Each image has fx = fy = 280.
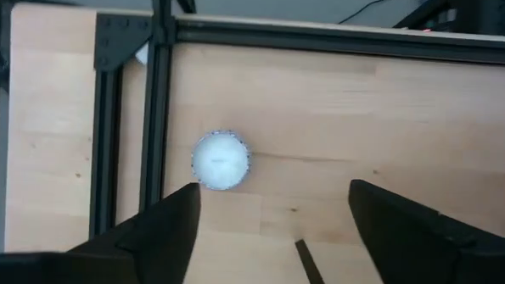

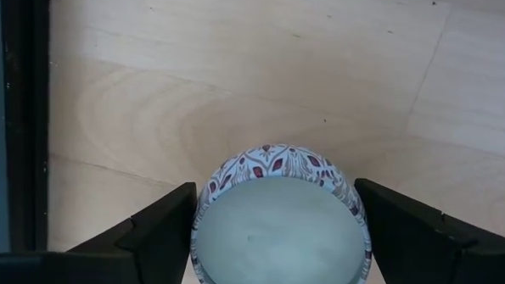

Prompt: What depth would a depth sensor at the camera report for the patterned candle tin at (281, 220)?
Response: about 92 millimetres

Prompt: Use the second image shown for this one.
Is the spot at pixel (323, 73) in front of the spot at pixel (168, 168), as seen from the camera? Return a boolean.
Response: true

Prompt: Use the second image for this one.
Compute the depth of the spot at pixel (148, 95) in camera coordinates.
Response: about 115 millimetres

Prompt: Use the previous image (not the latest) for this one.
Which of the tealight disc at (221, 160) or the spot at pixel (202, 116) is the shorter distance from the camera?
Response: the tealight disc at (221, 160)

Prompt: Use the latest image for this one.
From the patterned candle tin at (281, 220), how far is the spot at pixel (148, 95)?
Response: about 75 millimetres

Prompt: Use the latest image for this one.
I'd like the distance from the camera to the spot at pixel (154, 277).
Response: about 69 millimetres

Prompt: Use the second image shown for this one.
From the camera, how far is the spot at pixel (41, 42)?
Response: about 110 millimetres

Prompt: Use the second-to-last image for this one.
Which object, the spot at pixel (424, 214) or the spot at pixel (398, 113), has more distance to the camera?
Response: the spot at pixel (398, 113)

